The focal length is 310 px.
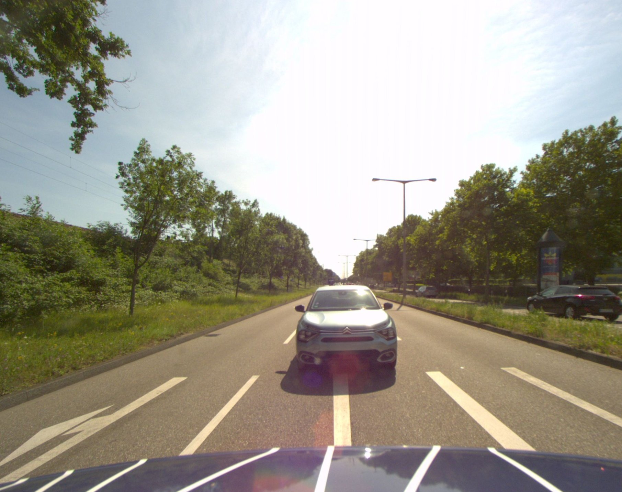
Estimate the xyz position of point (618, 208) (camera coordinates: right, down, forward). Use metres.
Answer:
(23.38, -2.81, 22.79)

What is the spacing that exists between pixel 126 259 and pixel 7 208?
23.2ft

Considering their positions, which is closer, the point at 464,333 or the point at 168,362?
the point at 168,362

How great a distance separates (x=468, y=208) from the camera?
30.2 metres

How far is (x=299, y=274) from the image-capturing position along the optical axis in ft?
196

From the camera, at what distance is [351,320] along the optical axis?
5.45m

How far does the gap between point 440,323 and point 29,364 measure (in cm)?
1208

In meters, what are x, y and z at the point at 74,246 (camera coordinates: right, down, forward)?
(-12.60, 0.17, 17.85)

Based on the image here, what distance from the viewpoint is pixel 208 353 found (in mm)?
8021

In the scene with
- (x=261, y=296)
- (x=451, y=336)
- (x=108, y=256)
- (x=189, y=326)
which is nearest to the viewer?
(x=451, y=336)

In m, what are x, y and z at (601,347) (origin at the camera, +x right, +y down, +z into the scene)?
(5.75, 1.98, 5.56)

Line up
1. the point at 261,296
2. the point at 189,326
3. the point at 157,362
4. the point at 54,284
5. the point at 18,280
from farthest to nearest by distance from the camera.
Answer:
the point at 261,296, the point at 54,284, the point at 18,280, the point at 189,326, the point at 157,362

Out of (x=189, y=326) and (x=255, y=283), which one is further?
(x=255, y=283)

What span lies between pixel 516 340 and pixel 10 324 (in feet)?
50.3

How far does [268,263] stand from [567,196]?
2658cm

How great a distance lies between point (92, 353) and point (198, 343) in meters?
2.68

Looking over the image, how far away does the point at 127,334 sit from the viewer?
986 centimetres

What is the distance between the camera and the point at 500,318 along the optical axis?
983 centimetres

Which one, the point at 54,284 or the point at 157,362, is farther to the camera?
the point at 54,284

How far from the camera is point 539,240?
25630 mm

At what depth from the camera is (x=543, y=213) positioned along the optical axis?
28.2m

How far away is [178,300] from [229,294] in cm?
771

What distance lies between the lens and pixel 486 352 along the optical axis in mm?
6652
